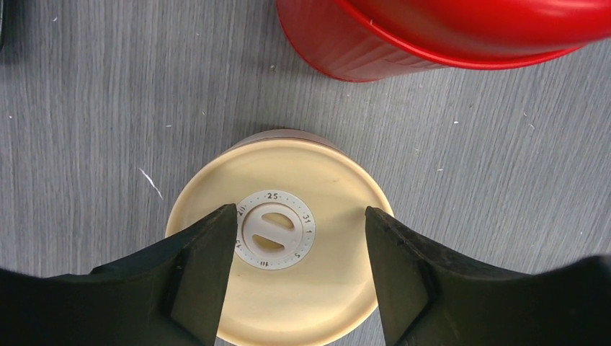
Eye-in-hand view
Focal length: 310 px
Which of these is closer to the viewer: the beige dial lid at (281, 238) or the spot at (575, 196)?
beige dial lid at (281, 238)
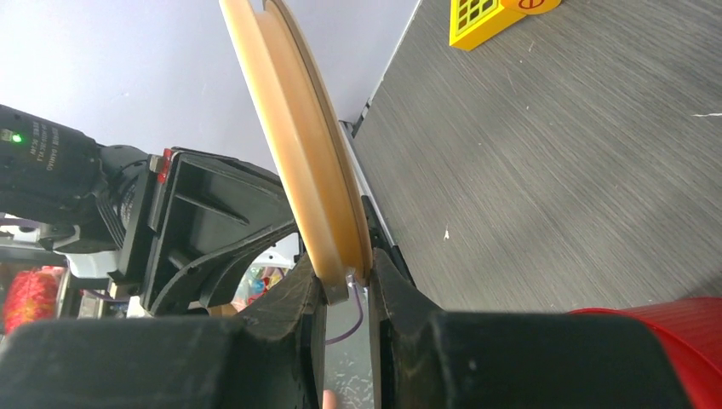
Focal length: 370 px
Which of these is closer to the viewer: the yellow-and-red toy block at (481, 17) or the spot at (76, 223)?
spot at (76, 223)
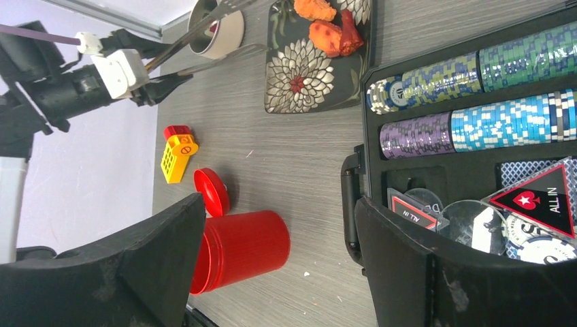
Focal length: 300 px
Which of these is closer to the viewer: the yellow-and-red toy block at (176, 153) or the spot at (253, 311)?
spot at (253, 311)
